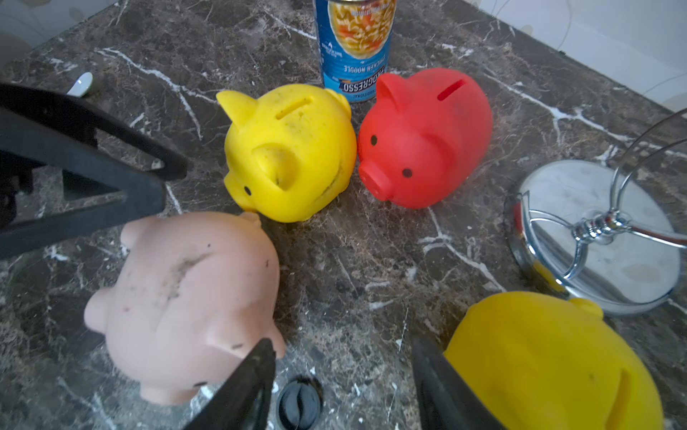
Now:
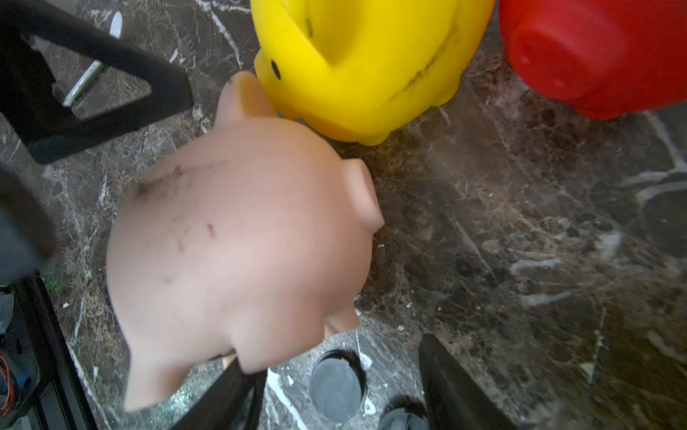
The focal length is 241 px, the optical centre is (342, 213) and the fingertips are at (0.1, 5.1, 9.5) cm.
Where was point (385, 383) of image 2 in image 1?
[286, 368]
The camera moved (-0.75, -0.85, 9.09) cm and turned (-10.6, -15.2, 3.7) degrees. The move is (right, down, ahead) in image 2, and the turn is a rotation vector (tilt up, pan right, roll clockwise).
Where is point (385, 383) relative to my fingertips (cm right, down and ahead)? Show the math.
Same point in image 1: (286, 368)
Lens distortion: small
Without the rotation = (286, 368) rotated by (10.6, 15.2, -3.7) degrees = (361, 310)
Disparity in y = 310 - 383 = -73 px
Pixels from centre = 310 - 213 = 97 px
Depth = (focal length * move down - pixels from centre * move ahead) / disparity = (241 * (-0.85) - 97 * 9.09) / (-73) = (-204.85 - 881.73) / (-73) = -1086.58 / (-73) = 14.9 cm
Right of the camera ≈ 2.7 cm
Down from the camera ≈ 9.8 cm
Offset = (right, down, depth) - fingertips = (2.7, 9.8, 14.9) - (0.1, 5.1, 9.5) = (2.6, 4.7, 5.4) cm
Would closing now pinch that exact spot? no
